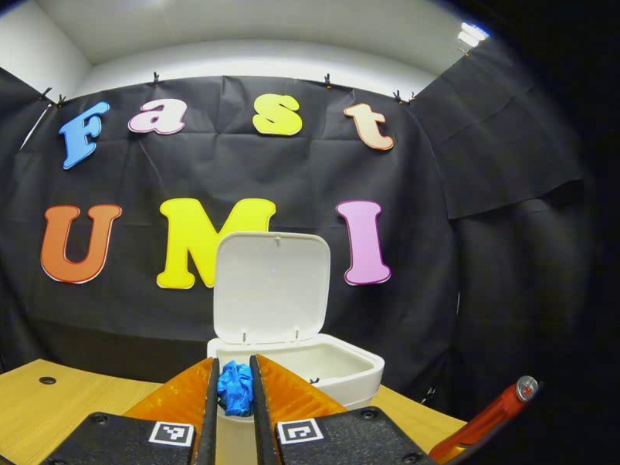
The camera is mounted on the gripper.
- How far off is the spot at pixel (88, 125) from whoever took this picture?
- 563 millimeters
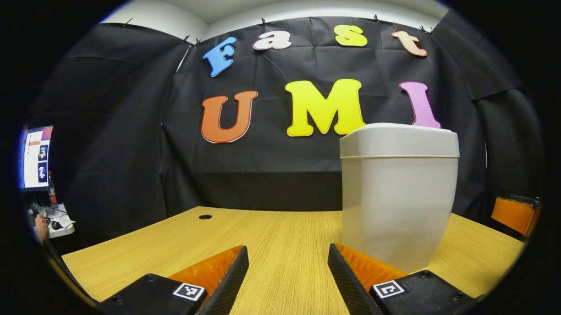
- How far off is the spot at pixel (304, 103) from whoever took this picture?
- 708 millimeters
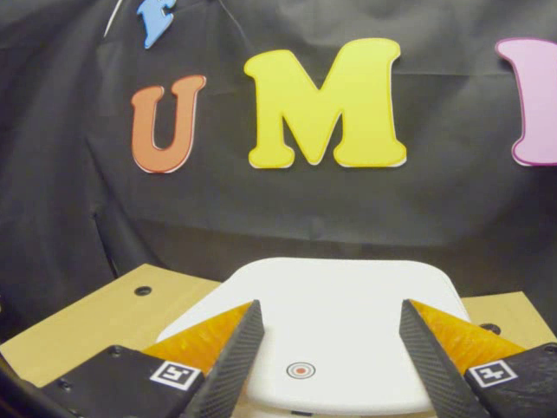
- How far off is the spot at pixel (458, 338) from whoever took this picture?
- 90 millimeters
